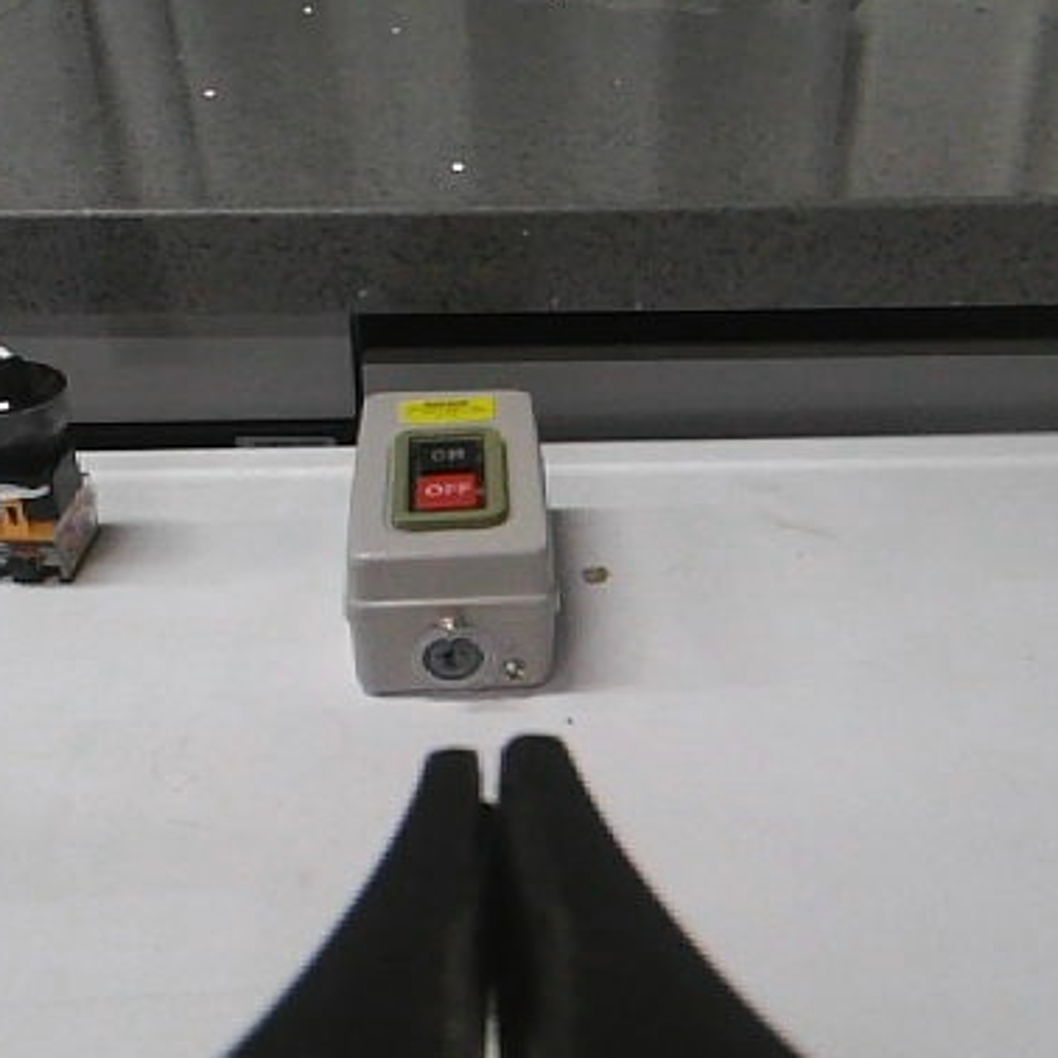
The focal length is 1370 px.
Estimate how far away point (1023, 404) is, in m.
0.528
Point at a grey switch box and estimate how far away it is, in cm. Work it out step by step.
Location: (449, 538)
Endpoints: (349, 544), (550, 538)
Span in pixels = sqrt((550 - 349)^2 + (544 - 538)^2) = 201 px
Actual span ≈ 5.5 cm
Distance from the camera = focal length * actual span / span in pixels = 1370 * 5.5 / 201 = 37.5 cm
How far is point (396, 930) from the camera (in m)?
0.082
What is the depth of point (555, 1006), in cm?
7.5
